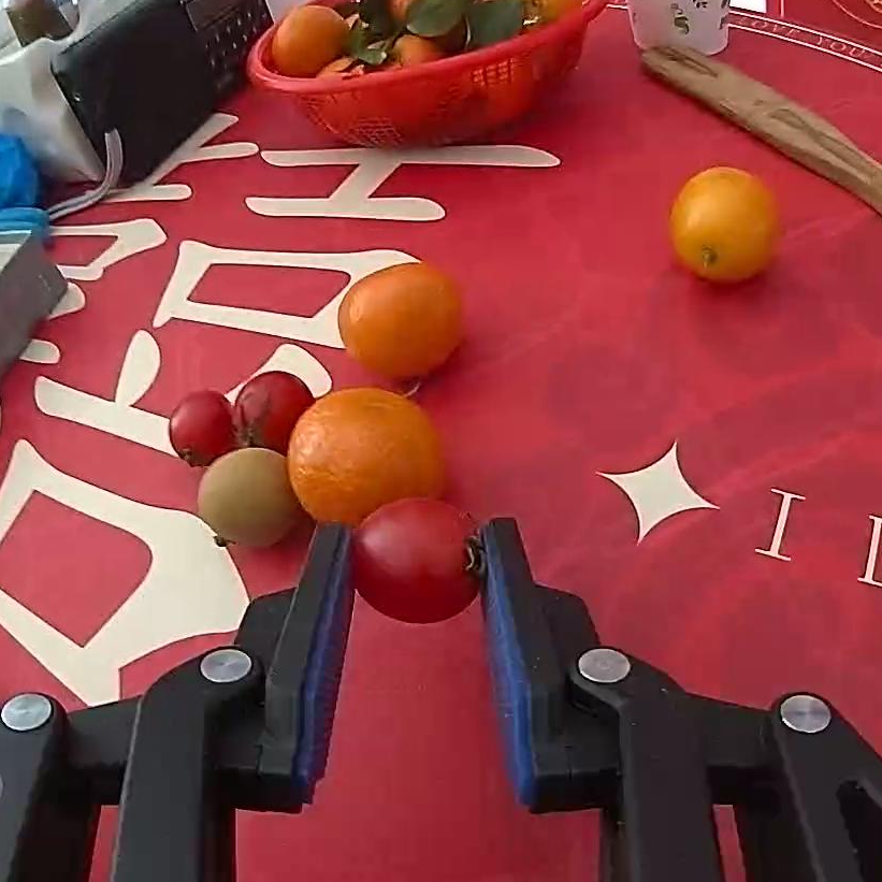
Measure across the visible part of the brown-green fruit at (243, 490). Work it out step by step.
Real span ~ 2.6 cm
Edge pixels: (229, 453), (266, 548)
Span in the image = sqrt((266 - 229)**2 + (548 - 453)**2) = 102 px
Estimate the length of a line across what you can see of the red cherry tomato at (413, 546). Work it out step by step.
Real span ~ 2.3 cm
Edge pixels: (412, 499), (417, 624)
Span in the image = sqrt((417 - 412)**2 + (624 - 499)**2) = 125 px
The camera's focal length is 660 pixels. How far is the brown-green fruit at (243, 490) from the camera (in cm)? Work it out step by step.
Distance from the camera = focal length * real span / span in the image = 660 * 2.6 / 102 = 16.8 cm
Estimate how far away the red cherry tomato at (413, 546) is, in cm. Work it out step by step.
Distance from the camera = focal length * real span / span in the image = 660 * 2.3 / 125 = 12.1 cm
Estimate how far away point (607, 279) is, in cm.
20.3
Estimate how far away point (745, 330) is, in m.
0.177
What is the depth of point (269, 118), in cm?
35.0
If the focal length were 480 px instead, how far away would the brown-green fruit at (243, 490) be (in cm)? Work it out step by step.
Distance from the camera = focal length * real span / span in the image = 480 * 2.6 / 102 = 12.2 cm
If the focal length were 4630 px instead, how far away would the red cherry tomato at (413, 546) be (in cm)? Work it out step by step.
Distance from the camera = focal length * real span / span in the image = 4630 * 2.3 / 125 = 85.2 cm
